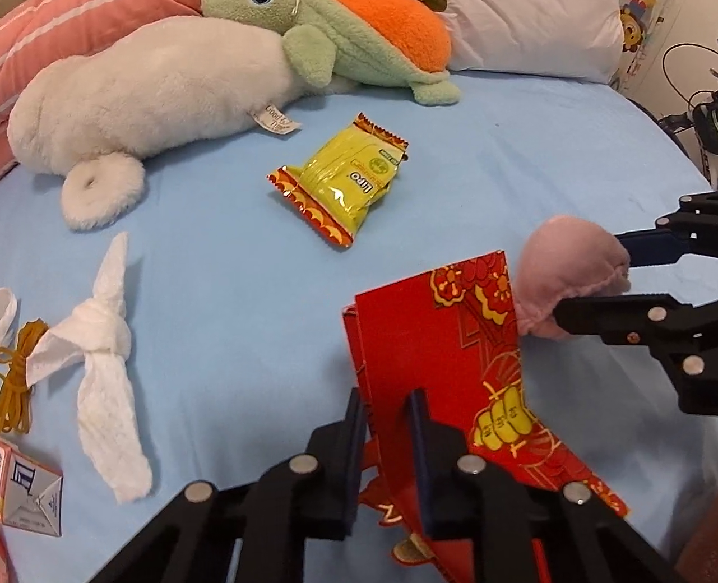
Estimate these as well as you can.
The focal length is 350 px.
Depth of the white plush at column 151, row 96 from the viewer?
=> About 0.176 metres.
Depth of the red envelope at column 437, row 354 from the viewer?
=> About 0.122 metres.
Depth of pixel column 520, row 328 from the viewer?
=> About 0.151 metres.
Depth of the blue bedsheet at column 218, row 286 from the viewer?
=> About 0.175 metres.
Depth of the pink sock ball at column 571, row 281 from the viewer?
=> About 0.127 metres.
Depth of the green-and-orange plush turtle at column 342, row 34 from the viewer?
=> About 0.230 metres.
